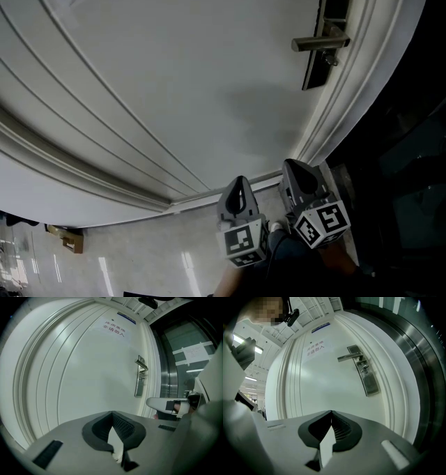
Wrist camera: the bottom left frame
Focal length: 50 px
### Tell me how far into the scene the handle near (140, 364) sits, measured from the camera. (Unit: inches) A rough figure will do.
11 in

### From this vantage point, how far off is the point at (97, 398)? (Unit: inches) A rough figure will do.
10 in

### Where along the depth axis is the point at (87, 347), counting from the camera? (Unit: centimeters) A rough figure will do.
24 cm

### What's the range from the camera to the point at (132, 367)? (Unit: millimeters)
344 mm

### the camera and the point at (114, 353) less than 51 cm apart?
yes

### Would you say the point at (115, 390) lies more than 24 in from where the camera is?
no

